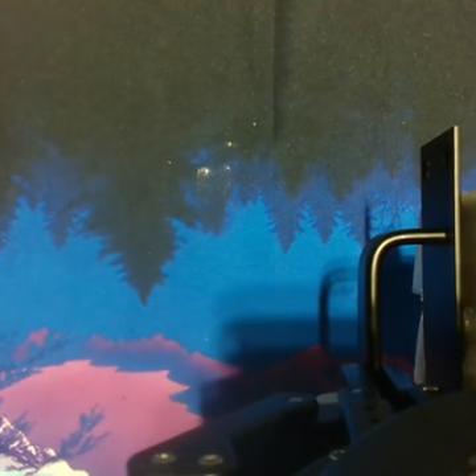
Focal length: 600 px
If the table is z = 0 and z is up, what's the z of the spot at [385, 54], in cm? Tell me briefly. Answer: Its height is 0.0 cm.
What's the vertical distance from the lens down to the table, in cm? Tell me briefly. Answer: It's 35.6 cm up.
